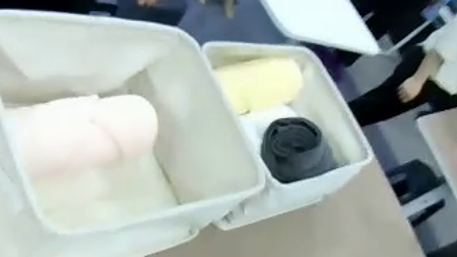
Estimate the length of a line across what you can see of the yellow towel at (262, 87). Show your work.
Actual size ≈ 7.3 cm
Edge pixels: (255, 60), (267, 107)
Size in pixels = √((267 − 255)² + (107 − 60)²) = 49 px
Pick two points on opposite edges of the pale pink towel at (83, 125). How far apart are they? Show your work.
Actual size ≈ 7.2 cm
Edge pixels: (78, 97), (91, 166)
Size in pixels = √((91 − 78)² + (166 − 97)²) = 70 px
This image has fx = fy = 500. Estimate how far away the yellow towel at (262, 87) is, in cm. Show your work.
Depth = focal length × actual size / size in pixels = 500 × 7.3 / 49 = 74.5 cm
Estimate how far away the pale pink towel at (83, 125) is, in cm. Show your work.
Depth = focal length × actual size / size in pixels = 500 × 7.2 / 70 = 51.4 cm
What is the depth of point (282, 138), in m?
0.63
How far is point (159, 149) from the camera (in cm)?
63.3
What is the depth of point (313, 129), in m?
0.61
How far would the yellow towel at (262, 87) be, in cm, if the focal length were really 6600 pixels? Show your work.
Depth = focal length × actual size / size in pixels = 6600 × 7.3 / 49 = 983.3 cm
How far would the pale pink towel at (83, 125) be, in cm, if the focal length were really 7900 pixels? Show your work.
Depth = focal length × actual size / size in pixels = 7900 × 7.2 / 70 = 812.6 cm
